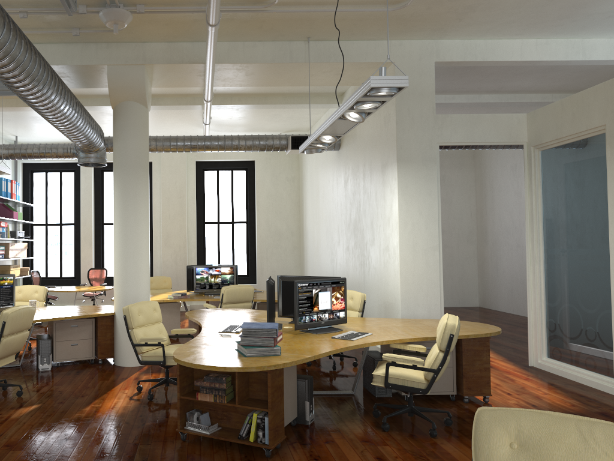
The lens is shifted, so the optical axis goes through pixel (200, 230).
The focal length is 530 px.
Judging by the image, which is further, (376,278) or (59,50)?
(376,278)

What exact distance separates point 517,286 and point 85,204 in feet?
35.2

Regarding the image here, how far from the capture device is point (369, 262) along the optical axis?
8.43 metres

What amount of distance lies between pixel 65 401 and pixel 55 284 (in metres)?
8.81

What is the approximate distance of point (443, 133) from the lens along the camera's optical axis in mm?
7215

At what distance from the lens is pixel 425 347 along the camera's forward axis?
5.12 metres

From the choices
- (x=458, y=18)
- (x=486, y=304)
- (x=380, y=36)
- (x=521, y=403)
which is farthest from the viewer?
(x=486, y=304)

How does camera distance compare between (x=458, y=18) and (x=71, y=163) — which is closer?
(x=458, y=18)

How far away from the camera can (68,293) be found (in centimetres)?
1401

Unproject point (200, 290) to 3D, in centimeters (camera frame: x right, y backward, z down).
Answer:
(0, -1006, 113)

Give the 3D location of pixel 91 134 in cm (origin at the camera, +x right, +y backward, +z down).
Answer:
(-172, -837, -150)

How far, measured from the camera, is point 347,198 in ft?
31.5

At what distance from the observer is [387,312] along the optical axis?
764cm

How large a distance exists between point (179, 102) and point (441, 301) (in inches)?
222

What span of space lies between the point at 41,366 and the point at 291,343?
3.82 metres

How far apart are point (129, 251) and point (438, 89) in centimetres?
637

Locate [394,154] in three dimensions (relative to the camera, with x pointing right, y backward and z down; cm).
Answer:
(266, -730, -104)

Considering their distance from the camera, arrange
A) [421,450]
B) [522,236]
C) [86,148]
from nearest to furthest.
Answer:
[421,450] → [86,148] → [522,236]

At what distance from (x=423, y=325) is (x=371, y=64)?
143 inches

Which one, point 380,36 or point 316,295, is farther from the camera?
point 380,36

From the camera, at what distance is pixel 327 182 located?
11.1 metres

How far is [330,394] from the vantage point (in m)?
5.88

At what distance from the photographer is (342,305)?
5.85 meters
